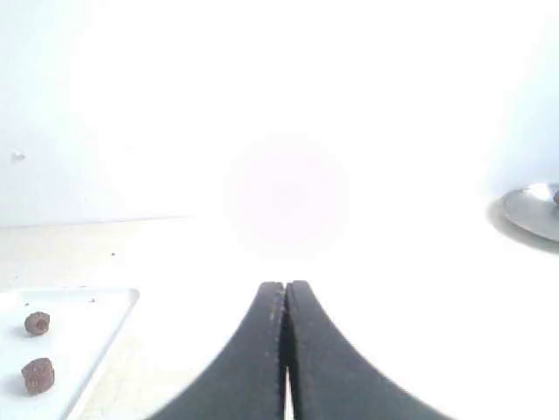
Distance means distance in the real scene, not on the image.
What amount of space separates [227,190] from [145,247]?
15.2 cm

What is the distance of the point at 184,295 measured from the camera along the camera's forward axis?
50.7cm

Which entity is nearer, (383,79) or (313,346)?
(313,346)

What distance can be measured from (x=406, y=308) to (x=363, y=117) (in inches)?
11.36

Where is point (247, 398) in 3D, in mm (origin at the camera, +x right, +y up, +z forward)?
(-5, -31, 66)

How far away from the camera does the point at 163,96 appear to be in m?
0.626

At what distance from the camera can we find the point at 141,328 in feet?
1.501

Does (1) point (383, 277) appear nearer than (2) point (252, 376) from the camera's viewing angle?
No

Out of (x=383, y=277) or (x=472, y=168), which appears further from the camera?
(x=472, y=168)

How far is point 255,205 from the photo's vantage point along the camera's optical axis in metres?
0.698

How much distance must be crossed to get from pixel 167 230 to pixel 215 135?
0.545ft

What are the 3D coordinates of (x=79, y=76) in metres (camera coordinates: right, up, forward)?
(-0.284, 0.166, 0.619)

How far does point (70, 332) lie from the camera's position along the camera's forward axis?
0.459 m

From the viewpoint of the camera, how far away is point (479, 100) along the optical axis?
2.012ft

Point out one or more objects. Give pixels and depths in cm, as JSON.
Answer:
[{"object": "tray", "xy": [97, 338], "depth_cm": 44.8}, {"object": "round metal dish", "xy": [535, 210], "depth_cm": 62.8}]

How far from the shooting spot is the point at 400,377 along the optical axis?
37.3 centimetres

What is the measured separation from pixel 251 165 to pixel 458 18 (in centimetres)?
34.8

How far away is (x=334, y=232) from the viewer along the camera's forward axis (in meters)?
0.623
